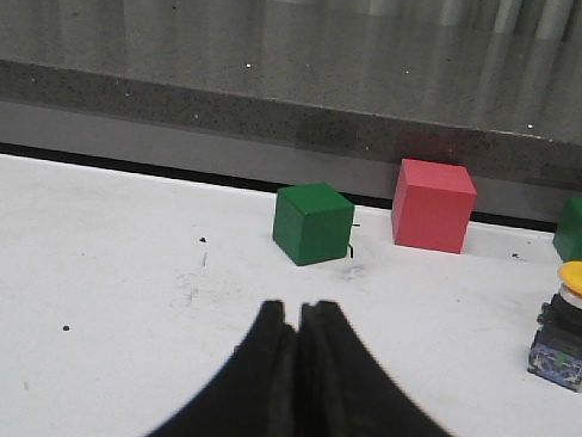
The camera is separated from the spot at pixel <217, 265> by 46.4 cm.
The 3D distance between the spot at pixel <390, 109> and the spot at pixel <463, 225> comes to 13.7 cm.
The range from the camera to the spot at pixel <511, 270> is 50.8 cm.
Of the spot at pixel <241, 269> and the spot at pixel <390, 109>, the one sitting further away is the spot at pixel <390, 109>.
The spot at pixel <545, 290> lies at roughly 48.4 cm from the camera.
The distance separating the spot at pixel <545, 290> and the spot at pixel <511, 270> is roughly 3.4 cm.
